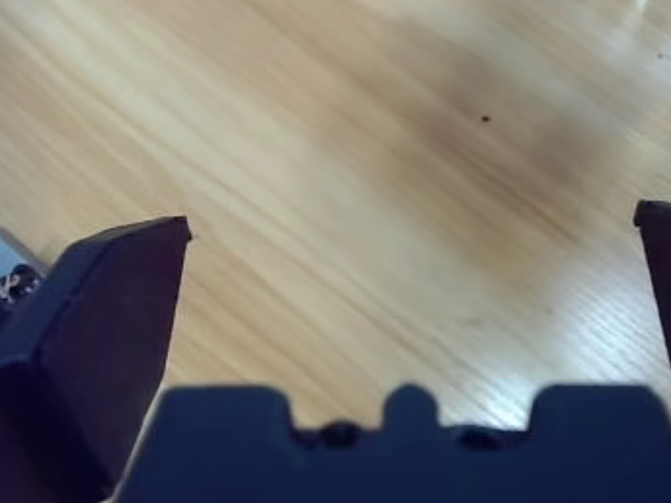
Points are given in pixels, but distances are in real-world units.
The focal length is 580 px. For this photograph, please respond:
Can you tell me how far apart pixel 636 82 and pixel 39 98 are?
11.65 inches

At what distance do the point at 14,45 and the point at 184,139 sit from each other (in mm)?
112

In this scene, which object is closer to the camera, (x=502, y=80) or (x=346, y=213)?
(x=502, y=80)

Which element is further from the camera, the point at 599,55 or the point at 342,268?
the point at 342,268

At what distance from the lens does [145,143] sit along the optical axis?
1.004 ft

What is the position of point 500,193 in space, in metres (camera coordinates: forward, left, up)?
(0.250, -0.073, 0.026)

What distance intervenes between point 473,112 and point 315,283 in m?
0.108

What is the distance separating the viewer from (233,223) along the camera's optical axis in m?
0.292

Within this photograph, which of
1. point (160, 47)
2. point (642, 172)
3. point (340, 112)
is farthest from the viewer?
point (160, 47)

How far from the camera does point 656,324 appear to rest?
23.1 centimetres

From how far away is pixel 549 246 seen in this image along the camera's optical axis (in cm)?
24.4

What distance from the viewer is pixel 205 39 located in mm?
292

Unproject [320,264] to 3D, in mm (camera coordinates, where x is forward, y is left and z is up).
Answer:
(279, 7, -6)

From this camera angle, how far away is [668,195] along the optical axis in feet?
0.745

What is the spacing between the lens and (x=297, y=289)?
283 mm

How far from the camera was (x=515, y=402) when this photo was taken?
25.2cm

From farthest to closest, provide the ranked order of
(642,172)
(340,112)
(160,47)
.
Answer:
(160,47) → (340,112) → (642,172)

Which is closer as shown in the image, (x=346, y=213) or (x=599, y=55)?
(x=599, y=55)

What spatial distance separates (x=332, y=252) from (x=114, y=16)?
0.542 feet

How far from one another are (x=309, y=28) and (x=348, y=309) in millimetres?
133

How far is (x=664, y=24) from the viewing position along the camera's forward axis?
22.5 centimetres

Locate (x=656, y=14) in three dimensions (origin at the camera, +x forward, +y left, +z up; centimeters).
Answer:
(22.5, -13.3, 9.9)

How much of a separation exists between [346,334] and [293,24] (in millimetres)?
149
